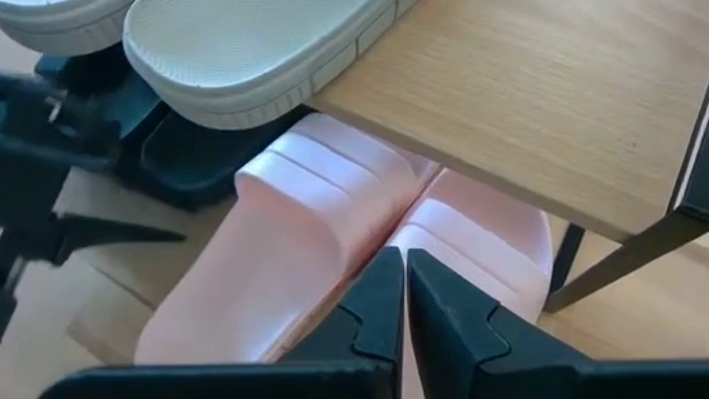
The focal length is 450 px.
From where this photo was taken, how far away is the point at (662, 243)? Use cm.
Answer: 13.0 centimeters.
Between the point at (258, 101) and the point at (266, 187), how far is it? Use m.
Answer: 0.114 meters.
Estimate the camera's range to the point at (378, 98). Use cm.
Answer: 18.2 centimeters.
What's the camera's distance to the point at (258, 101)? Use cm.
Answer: 16.4 centimeters.
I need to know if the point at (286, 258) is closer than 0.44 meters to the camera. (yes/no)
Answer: Yes.
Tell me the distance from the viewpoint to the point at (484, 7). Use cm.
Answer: 19.1 centimeters.
